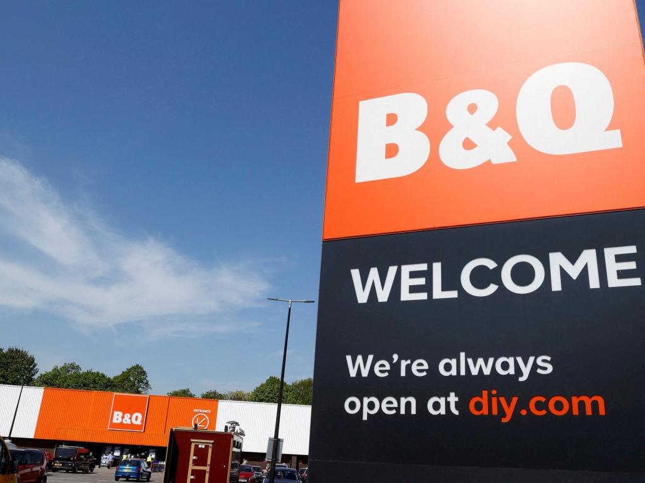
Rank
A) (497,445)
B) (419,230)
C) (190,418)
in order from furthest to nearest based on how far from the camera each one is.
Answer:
(190,418) > (419,230) > (497,445)

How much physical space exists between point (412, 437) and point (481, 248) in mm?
1994

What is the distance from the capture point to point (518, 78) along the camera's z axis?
5784 mm

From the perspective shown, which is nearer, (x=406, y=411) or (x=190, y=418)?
(x=406, y=411)

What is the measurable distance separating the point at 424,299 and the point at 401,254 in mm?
581

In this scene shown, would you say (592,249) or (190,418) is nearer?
(592,249)

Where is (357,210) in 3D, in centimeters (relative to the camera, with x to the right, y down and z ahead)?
(41, -36, 617)

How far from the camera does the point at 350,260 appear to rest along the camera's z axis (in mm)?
6014

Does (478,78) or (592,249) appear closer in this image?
(592,249)

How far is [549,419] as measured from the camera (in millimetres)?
4568

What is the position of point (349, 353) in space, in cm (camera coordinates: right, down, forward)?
(29, 118, 557)

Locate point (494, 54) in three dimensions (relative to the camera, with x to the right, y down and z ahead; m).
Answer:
(1.98, -2.16, 6.03)

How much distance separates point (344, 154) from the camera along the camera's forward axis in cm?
648

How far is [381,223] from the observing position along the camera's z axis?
236 inches

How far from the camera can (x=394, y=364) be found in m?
5.33

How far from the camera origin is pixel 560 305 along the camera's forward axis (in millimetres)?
4837

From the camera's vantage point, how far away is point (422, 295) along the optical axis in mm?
5495

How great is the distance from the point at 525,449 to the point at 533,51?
416 centimetres

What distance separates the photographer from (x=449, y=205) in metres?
5.69

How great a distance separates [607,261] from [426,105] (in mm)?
2668

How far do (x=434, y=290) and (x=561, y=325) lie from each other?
1255 millimetres

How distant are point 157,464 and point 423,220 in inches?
2107

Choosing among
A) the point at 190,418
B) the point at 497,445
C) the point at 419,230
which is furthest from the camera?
the point at 190,418
